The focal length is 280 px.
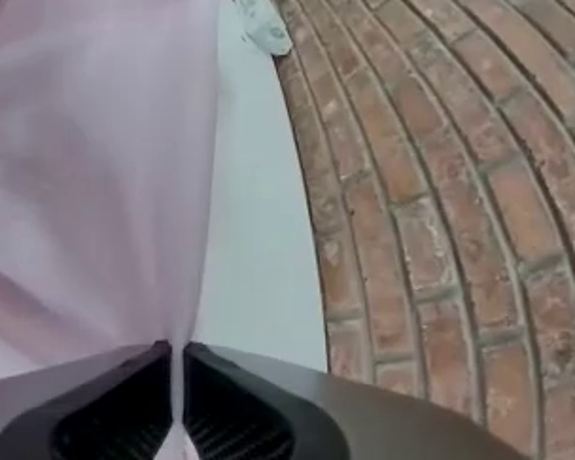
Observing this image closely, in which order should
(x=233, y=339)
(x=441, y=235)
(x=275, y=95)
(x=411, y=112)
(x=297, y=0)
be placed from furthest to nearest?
(x=297, y=0) → (x=275, y=95) → (x=411, y=112) → (x=441, y=235) → (x=233, y=339)

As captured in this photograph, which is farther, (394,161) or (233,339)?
(394,161)

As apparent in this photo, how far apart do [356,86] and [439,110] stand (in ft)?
0.507

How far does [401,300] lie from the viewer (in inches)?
13.94

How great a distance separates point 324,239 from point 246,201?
0.160 metres

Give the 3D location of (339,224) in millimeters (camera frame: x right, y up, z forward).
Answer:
(76, 8, 434)

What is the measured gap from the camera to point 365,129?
444 mm

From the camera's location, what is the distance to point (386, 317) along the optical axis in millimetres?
358

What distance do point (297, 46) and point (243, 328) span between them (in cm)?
60.9

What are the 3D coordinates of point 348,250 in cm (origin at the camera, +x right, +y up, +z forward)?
(8.5, -2.8, 41.4)

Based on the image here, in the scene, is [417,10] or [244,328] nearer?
[244,328]

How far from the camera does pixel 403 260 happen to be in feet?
1.201

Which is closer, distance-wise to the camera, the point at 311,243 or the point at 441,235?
the point at 441,235

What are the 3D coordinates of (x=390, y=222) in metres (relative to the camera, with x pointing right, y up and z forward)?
(0.135, 0.009, 0.389)

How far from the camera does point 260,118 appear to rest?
437 mm

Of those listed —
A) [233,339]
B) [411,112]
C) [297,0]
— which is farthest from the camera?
[297,0]

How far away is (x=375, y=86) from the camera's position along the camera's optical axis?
44.9 centimetres

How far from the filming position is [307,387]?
0.268 feet

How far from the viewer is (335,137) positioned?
1.564 ft

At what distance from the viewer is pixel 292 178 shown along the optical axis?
1.433 ft

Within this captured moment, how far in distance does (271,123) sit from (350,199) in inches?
6.85

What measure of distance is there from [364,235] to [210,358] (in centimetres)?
33.9
